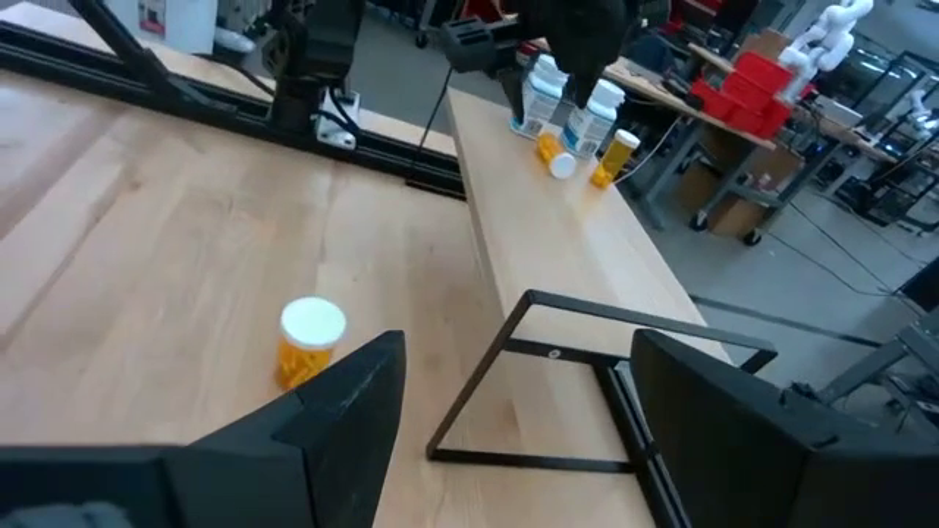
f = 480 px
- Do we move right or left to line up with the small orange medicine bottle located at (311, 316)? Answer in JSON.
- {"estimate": "left"}
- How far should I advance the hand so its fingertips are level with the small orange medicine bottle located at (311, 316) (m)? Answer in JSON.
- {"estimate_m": 0.209}
